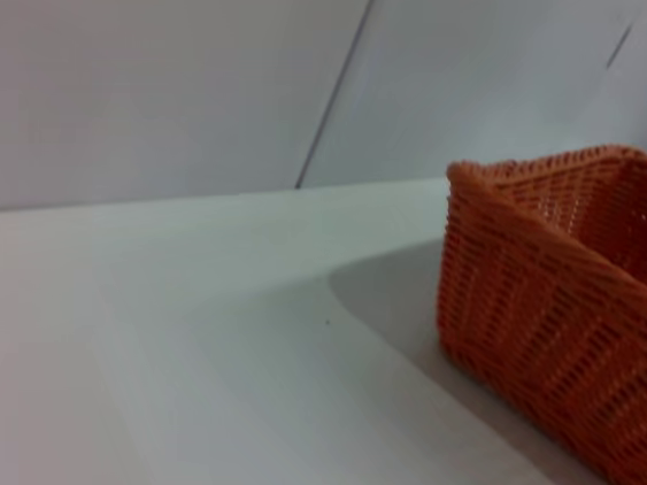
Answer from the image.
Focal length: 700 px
Relative to the camera, the orange basket seen at column 565, row 332 sits at a depth of 12.3 inches.
From where the picture was taken, the surface at column 0, row 215 is about 13.4 inches away.
Along the camera's viewing axis, the surface at column 619, row 244 is 20.8 inches out.
